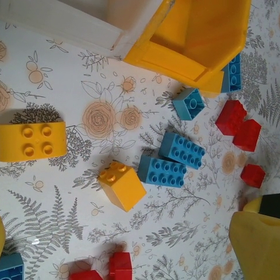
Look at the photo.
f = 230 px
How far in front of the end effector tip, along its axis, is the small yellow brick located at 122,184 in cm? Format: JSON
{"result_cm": 12.1}
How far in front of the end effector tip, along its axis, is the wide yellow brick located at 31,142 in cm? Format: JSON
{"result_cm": 10.5}
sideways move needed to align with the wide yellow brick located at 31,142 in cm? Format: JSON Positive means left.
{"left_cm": 7.1}
